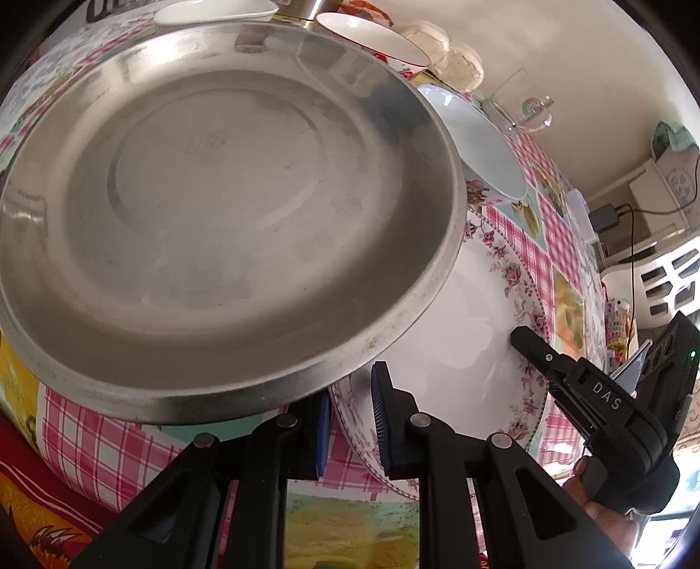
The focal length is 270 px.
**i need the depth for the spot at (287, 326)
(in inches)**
3.5 inches

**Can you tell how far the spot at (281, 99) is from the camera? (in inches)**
4.9 inches

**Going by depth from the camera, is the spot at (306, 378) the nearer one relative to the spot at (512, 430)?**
Yes

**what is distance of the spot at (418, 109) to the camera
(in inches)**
4.7 inches

